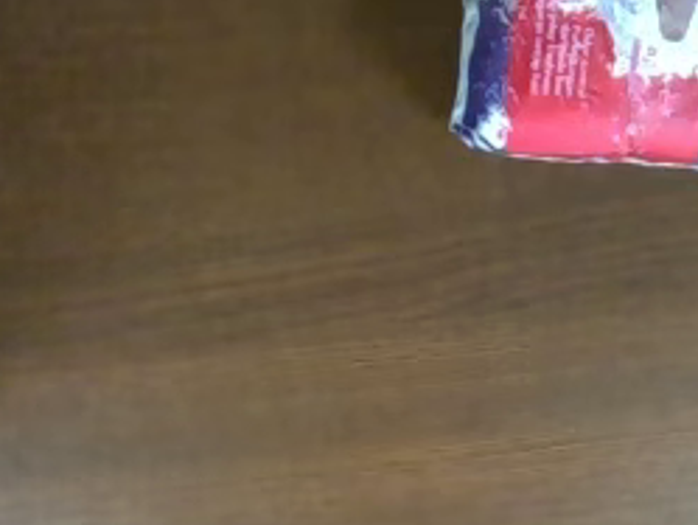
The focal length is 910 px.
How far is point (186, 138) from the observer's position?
1.276 ft

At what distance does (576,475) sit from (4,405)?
24.0 centimetres

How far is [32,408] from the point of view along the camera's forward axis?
40.1 cm

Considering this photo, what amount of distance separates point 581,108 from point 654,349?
123 millimetres

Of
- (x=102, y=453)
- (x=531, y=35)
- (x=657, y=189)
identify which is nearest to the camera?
(x=531, y=35)

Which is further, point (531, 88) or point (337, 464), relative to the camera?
point (337, 464)

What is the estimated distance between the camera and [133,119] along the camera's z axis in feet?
1.279

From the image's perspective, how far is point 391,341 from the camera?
0.388m

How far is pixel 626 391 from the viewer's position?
15.02 inches

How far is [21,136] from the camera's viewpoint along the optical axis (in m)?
0.393

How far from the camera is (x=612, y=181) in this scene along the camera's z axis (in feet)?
1.235

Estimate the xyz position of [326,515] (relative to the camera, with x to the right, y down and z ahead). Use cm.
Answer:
(-0.9, 10.9, 39.5)

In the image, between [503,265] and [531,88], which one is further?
[503,265]

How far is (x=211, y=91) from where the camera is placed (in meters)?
0.387

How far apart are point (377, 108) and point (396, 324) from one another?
0.089 m

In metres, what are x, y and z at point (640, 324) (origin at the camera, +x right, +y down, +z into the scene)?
(0.126, 0.026, 0.379)

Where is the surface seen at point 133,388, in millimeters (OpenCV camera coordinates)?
(-86, 53, 397)

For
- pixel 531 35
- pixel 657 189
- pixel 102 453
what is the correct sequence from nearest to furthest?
pixel 531 35, pixel 657 189, pixel 102 453

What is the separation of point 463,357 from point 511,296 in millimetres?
33

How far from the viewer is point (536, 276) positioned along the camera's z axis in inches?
15.02

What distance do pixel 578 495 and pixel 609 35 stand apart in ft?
0.648

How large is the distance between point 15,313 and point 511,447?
8.26 inches

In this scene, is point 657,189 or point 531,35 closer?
point 531,35
